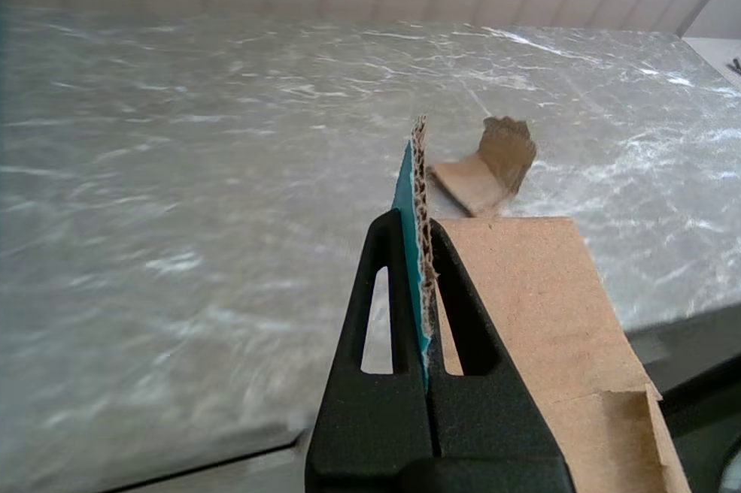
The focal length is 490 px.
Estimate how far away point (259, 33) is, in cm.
61.8
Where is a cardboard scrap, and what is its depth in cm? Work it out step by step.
Location: (481, 179)
Edge pixels: (455, 198), (529, 134)
Size in pixels = sqrt((529 - 455)**2 + (198 - 134)**2) = 98 px
True size ~ 10.3 cm
Depth = focal length * true size / size in pixels = 490 * 10.3 / 98 = 51.5 cm
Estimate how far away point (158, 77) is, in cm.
52.7
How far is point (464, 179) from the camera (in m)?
0.521
